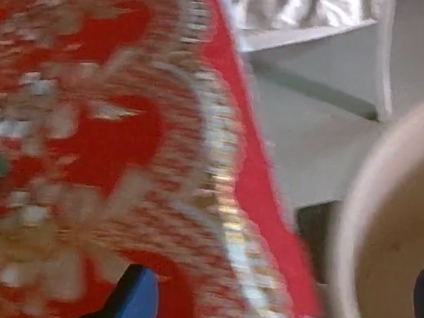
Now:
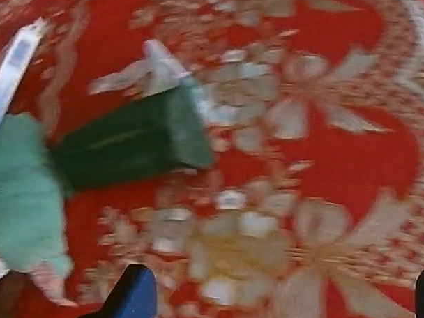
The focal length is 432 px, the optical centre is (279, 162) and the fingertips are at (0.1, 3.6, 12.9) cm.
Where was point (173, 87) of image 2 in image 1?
out of view
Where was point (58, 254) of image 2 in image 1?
out of view
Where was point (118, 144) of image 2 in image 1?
out of view
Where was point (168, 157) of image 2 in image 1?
out of view
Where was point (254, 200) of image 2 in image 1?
[33, 195]
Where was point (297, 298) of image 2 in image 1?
[62, 272]
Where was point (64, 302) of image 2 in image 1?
out of view
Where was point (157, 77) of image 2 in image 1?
out of view
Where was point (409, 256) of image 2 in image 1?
[148, 222]
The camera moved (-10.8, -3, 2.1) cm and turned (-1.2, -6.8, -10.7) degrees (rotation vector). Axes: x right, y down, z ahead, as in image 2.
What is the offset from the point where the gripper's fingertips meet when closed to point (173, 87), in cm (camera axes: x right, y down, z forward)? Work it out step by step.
Same point in image 1: out of view, so can't triangulate
Depth by eye ≈ 20.8 cm
Right of the camera ≈ -5.3 cm
Down from the camera ≈ -3.7 cm
From the fingertips = (right, down, depth) − fingertips = (-5.3, -3.7, 20.8) − (0.1, 3.6, 12.9) = (-5.4, -7.3, 7.9) cm
Between the fingers? no
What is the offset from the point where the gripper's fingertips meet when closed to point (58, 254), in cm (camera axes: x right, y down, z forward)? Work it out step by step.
Same point in image 1: out of view, so can't triangulate
Depth by eye ≈ 19.3 cm
Right of the camera ≈ -11.1 cm
Down from the camera ≈ 4.6 cm
From the fingertips = (right, down, depth) − fingertips = (-11.1, 4.6, 19.3) − (0.1, 3.6, 12.9) = (-11.2, 1.0, 6.4) cm
Between the fingers? no
